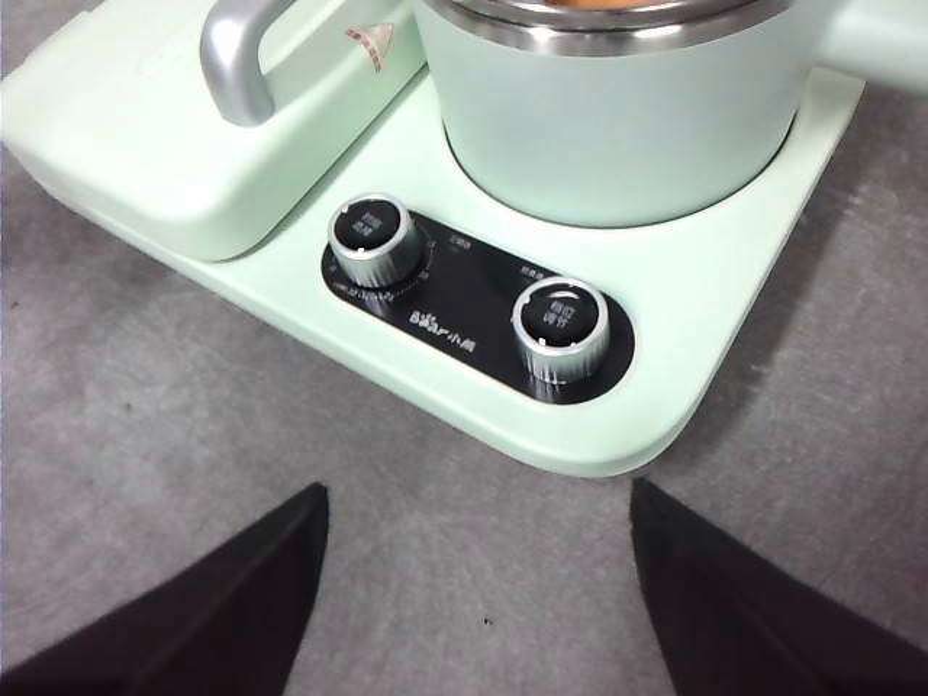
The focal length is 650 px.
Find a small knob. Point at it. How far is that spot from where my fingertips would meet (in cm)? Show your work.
Where the fingertips would meet: pixel (481, 502), depth ≈ 12.3 cm
Small knob: pixel (561, 312), depth ≈ 22.3 cm
Forward = object depth − fingertip depth = 22.3 − 12.3 = 10.0 cm
Right of the fingertips ≈ 2.8 cm
Down from the fingertips ≈ -4.1 cm
Straight-line distance = √(forward² + right² + down²) = √(10.0² + 2.8² + (-4.1)²) = 11.2 cm
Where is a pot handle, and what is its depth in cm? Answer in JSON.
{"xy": [875, 42], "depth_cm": 21.1}
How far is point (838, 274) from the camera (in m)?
0.30
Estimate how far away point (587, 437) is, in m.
0.22
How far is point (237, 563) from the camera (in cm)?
9.0
